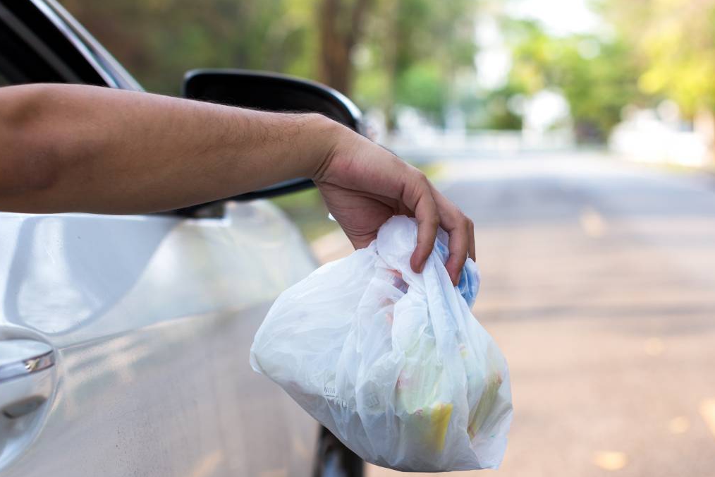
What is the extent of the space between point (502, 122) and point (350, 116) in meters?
76.8

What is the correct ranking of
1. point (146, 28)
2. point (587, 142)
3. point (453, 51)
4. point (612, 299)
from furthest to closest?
1. point (587, 142)
2. point (453, 51)
3. point (146, 28)
4. point (612, 299)

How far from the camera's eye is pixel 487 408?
1448 mm

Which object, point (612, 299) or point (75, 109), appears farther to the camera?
point (612, 299)

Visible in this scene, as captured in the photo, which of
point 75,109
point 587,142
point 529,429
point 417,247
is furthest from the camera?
point 587,142

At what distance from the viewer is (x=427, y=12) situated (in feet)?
140

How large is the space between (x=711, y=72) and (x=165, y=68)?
23.0m

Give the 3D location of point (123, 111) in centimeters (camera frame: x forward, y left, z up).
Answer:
(122, 30, 16)

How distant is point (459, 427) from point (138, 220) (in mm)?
679

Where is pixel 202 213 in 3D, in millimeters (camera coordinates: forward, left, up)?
(2111, 345, 56)

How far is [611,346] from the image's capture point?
21.1 feet

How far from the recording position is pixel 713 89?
3935 centimetres

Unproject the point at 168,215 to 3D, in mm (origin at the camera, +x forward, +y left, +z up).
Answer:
(1924, 385, 47)

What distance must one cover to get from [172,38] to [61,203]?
70.6ft

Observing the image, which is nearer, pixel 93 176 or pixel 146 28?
pixel 93 176

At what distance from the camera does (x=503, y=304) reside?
316 inches

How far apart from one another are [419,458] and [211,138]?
1.85 ft

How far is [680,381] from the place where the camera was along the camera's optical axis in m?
5.49

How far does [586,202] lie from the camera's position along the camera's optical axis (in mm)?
19201

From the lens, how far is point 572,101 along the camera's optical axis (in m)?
71.0

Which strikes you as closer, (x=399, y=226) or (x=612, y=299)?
(x=399, y=226)

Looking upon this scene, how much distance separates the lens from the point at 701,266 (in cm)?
1012

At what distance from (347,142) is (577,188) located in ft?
74.4
